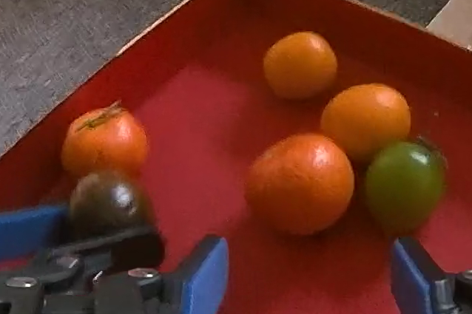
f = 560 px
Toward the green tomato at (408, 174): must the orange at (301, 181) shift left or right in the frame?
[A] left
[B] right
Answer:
B
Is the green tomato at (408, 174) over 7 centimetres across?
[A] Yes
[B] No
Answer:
B
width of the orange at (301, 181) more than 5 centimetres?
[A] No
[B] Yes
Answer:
A
